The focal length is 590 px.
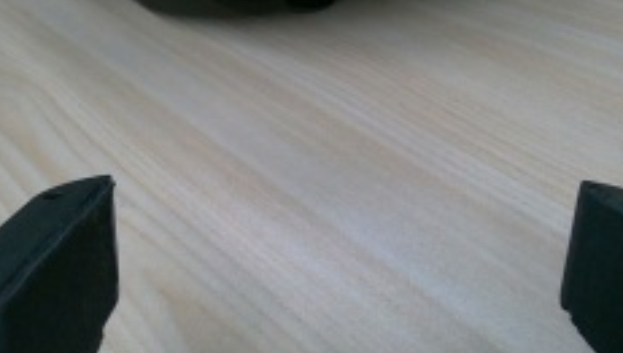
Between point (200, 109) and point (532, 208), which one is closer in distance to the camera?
point (532, 208)

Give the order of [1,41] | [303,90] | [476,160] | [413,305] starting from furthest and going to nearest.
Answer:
[1,41] > [303,90] > [476,160] > [413,305]

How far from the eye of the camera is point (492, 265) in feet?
0.432

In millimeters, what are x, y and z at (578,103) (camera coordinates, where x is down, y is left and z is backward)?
(-19, -70, -158)

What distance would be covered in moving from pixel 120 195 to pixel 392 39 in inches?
3.72

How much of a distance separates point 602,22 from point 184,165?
0.424 ft

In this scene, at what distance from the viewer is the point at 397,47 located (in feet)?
0.592

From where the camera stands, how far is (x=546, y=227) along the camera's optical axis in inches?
5.35

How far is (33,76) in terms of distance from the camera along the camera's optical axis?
7.69 inches

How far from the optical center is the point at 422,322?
12.6 centimetres

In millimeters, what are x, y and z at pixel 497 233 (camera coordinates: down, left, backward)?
(13, -42, -137)

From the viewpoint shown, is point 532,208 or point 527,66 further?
point 527,66

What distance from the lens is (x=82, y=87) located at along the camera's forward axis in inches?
7.43

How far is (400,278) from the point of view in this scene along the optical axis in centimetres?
13.2

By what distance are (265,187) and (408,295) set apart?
0.153ft

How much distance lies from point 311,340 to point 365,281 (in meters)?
0.018

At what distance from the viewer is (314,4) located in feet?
0.656

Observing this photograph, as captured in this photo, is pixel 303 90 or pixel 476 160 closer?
pixel 476 160

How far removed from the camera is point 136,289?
13.9 cm

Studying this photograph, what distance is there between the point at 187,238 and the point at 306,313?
0.122ft

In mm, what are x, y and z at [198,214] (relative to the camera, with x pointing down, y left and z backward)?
(10, 29, -150)

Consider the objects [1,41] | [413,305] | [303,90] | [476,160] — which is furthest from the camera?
[1,41]

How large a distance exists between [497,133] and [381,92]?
0.034 meters
